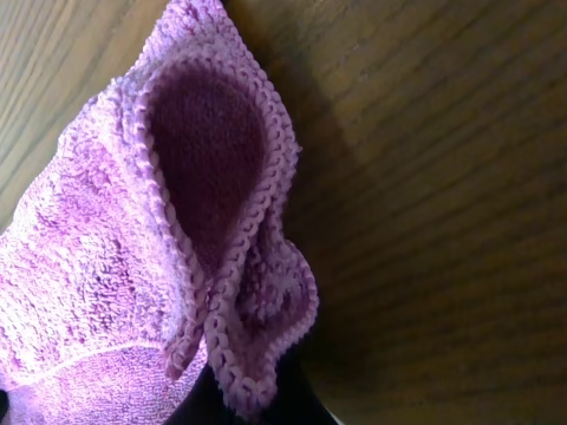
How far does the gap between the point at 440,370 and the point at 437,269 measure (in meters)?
0.02

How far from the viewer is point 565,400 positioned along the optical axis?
6.6 cm

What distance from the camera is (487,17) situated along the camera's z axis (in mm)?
65

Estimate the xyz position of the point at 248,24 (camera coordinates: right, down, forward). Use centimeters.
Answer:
(-0.9, -4.6, 9.2)

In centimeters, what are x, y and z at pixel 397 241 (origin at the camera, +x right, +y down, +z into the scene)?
(2.2, 0.6, 7.8)

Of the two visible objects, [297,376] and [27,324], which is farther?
[27,324]

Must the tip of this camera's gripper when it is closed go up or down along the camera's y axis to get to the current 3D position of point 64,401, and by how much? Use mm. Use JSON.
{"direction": "down", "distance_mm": 49}

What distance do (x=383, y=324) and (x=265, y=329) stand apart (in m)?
0.03

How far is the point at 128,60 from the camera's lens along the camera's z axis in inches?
4.72

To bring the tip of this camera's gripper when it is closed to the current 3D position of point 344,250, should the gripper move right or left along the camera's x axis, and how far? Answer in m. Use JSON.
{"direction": "right", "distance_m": 0.021}

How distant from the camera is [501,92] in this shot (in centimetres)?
6.5

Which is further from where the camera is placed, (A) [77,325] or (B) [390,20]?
(A) [77,325]

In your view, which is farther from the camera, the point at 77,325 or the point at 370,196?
the point at 77,325

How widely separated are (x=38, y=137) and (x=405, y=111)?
0.16 m

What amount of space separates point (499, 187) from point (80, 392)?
0.550 ft

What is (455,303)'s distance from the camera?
0.240 ft

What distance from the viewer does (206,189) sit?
3.82 inches

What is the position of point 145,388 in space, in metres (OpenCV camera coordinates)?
(-0.048, 0.062, 0.130)

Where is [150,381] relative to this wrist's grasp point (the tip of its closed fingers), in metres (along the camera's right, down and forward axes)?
(-0.038, 0.024, 0.034)

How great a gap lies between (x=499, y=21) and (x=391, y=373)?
68mm

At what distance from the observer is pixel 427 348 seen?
0.253 ft

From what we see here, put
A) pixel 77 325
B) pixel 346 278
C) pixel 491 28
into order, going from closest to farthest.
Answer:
1. pixel 491 28
2. pixel 346 278
3. pixel 77 325

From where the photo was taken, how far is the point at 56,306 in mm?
145

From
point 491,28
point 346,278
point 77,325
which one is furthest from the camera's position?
point 77,325

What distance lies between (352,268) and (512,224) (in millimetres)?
31

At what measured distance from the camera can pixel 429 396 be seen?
0.256 ft

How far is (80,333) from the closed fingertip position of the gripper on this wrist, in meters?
0.09
